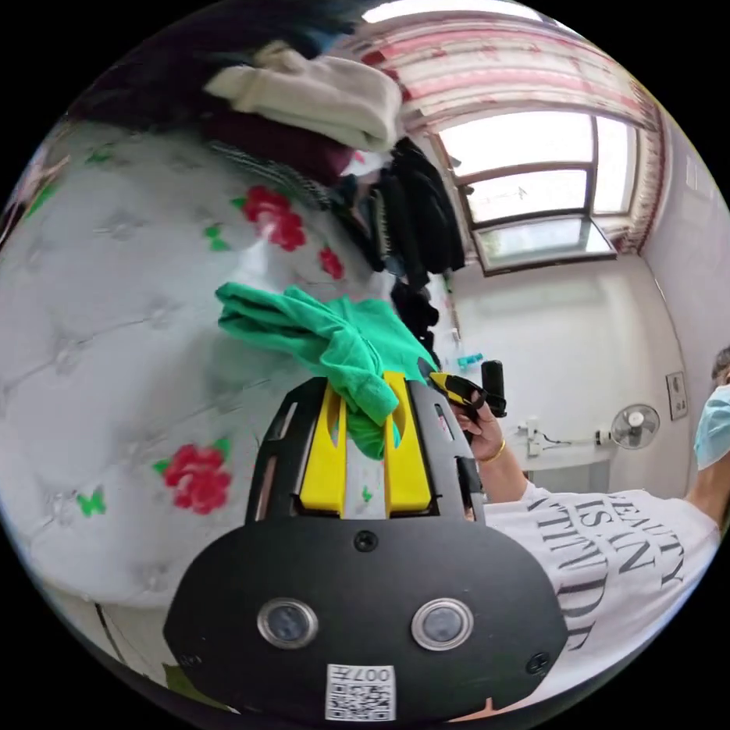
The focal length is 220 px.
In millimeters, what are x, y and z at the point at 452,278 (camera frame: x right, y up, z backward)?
(933, 937, -2154)

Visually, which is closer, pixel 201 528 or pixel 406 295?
pixel 201 528

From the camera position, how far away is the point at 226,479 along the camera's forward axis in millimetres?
207

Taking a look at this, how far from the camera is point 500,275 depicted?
1.878 metres

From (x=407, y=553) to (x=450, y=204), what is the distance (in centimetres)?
59.1

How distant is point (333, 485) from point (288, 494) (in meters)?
0.015

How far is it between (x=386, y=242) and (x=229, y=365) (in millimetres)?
416

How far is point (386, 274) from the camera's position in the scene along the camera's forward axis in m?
0.721

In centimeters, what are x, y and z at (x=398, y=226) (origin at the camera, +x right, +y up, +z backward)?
(7.3, 31.2, -43.6)

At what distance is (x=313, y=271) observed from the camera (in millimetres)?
405

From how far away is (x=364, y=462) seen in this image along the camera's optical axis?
0.419 m

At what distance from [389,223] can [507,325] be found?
189.8 cm

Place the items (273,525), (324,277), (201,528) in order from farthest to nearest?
(324,277), (201,528), (273,525)

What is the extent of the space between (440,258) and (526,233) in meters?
2.073

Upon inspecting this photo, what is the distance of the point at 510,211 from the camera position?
1.562 m

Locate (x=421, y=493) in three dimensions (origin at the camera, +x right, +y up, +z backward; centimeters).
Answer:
(1.8, -4.1, -6.2)

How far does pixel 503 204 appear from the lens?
151.0cm

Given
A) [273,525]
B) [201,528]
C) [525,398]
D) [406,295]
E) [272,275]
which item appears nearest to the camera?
[273,525]

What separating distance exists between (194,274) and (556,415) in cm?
235.0

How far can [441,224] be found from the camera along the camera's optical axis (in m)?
0.426

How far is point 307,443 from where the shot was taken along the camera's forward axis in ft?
0.254

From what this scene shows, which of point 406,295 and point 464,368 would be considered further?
point 464,368

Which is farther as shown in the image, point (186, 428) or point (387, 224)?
point (387, 224)
